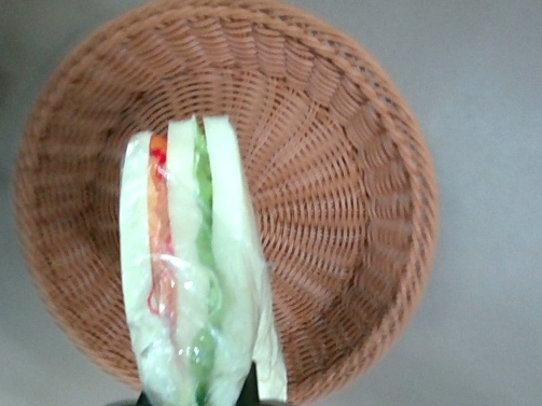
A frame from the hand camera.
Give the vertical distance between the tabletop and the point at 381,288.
4 cm
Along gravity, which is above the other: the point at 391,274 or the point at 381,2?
the point at 391,274
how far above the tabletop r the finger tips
18 cm
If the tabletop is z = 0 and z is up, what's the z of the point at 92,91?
4 cm
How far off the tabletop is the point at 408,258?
6 cm
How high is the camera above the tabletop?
32 cm
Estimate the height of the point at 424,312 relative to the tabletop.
0 cm
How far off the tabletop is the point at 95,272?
2 cm
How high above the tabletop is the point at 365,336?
5 cm
